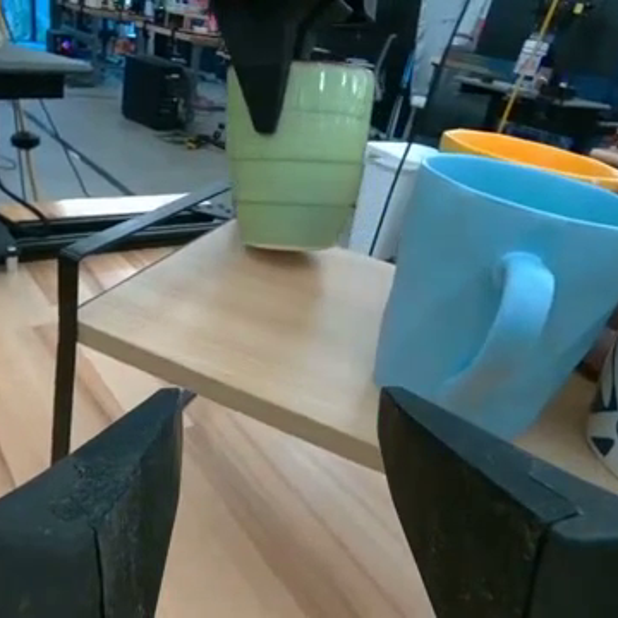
<question>So in this frame, is the gripper off to the right or the left of the glazed ceramic pale green mug at x=299, y=146?</question>
<answer>left</answer>
<question>In the picture, is the light blue ceramic mug at x=514, y=292 further left or further right than the light wooden shelf board at x=256, y=335?</question>
<answer>right</answer>
<question>The light blue ceramic mug at x=514, y=292 is the target. Does the glazed ceramic pale green mug at x=299, y=146 need to go farther from the camera or closer to it to reach it? Answer with one word.</question>
<answer>closer</answer>
<question>Along the camera's depth axis, is the light blue ceramic mug at x=514, y=292 farther or closer than the light wooden shelf board at x=256, y=335?</question>
<answer>closer</answer>
<question>On screen, relative to the light blue ceramic mug at x=514, y=292, is the glazed ceramic pale green mug at x=299, y=146 up or down?</question>
<answer>up</answer>
